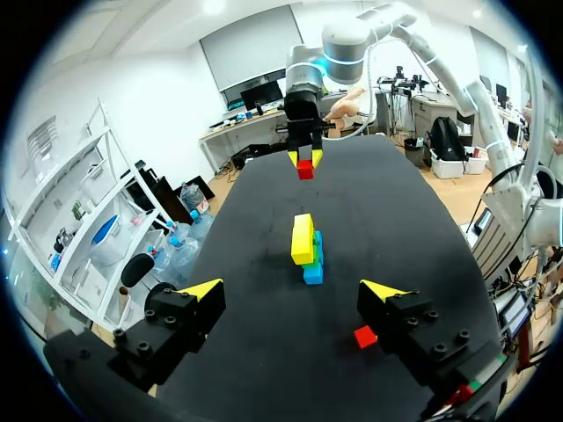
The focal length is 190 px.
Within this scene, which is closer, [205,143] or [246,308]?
[246,308]

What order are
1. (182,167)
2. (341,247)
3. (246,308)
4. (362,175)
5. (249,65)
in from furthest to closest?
(249,65)
(182,167)
(362,175)
(341,247)
(246,308)

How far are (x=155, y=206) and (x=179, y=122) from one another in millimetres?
1502

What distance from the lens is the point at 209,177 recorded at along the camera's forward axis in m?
2.829

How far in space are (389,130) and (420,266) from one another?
2799 mm

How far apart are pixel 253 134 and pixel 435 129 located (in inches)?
116.39

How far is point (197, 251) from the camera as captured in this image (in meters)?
1.131

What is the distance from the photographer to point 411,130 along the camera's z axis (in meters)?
2.167

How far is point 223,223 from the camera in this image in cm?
56.2

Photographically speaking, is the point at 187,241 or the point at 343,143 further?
the point at 187,241

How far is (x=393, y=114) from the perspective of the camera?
2.138m

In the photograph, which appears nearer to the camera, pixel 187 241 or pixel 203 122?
pixel 187 241

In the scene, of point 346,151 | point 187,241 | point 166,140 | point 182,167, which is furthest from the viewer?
point 182,167

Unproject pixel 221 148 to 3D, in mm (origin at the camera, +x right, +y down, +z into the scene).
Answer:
(-1282, -1246, 3132)

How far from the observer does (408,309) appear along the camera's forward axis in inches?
2.49

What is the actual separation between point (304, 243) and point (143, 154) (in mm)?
2297

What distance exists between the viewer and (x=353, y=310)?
27.1 centimetres

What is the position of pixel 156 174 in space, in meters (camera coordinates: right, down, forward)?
(-1.636, -0.494, 1.795)

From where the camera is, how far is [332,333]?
0.251 m

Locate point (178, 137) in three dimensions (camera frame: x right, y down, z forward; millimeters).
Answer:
(-1573, -1088, 2096)

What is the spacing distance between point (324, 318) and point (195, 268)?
1.178 ft

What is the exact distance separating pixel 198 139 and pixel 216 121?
0.637 metres

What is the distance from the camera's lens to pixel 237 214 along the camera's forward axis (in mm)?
572
